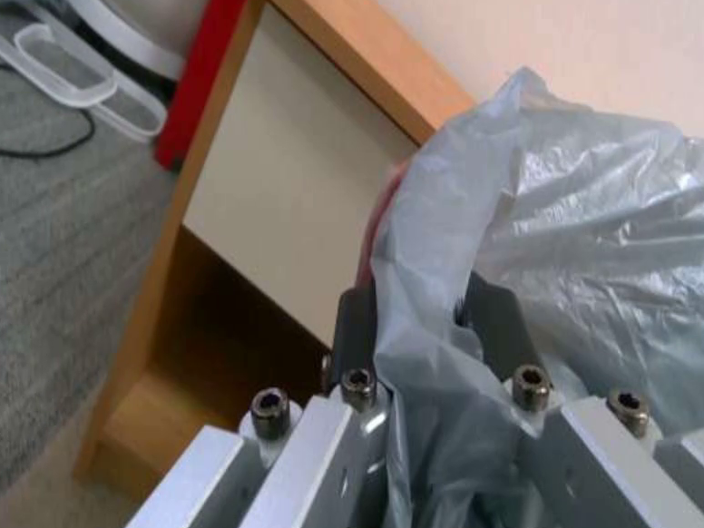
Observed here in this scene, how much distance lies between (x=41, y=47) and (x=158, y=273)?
0.697 meters

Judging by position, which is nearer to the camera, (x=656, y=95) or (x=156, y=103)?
(x=656, y=95)

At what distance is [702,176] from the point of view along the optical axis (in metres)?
0.129

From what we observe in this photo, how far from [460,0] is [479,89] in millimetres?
90

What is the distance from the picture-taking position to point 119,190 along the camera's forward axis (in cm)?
76.7

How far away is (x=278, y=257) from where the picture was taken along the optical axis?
0.347 m

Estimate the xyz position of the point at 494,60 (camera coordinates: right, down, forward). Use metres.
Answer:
(0.196, -0.209, 0.597)

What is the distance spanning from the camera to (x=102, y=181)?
75.5 cm

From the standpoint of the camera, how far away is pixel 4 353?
0.506 meters

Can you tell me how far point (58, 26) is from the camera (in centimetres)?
89.2

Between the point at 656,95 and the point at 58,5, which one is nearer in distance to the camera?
the point at 656,95

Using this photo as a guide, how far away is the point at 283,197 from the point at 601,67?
48.9 cm

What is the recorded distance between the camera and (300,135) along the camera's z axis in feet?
1.022

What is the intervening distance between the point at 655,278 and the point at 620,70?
0.560 m

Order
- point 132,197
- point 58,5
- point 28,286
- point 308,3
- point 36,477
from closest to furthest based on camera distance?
1. point 308,3
2. point 36,477
3. point 28,286
4. point 132,197
5. point 58,5

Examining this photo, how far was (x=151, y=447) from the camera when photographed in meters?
0.460

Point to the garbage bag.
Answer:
[579, 247]

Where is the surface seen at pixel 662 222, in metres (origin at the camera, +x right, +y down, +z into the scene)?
(0.093, -0.009, 0.127)
